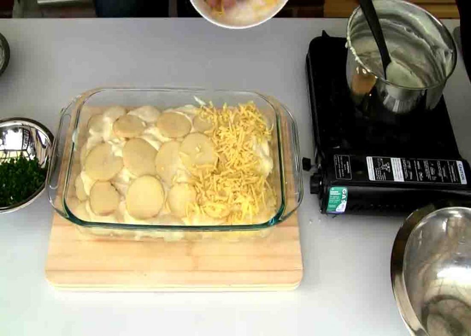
### 64 centimetres wide hole, the wooden cutting board at (174, 262) pass or not
yes

### Would the sliced potato at (144, 197) make it through a 7.9 centimetres-wide passage?
yes

### Determine whether the clear glass casserole dish at (167, 102) is wider than 10 centimetres.
yes

### What's the straight distance from the sliced potato at (144, 197) over to the wooden cutting board at (174, 262), in centimetres? No need to be exact. Leave out the unit.
10

